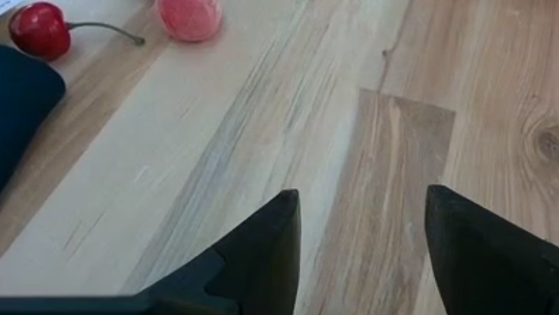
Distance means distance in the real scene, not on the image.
As the crow flies, point (x=144, y=235) to point (x=275, y=214) is 8.2 cm.
Checking point (x=27, y=169) against point (x=275, y=214), the one with less depth is point (x=275, y=214).
Point (x=144, y=235) and point (x=365, y=41) differ in depth, and the closer of them is point (x=144, y=235).
Relative to the camera, point (x=352, y=162) sits at a depth of 16.9 cm.
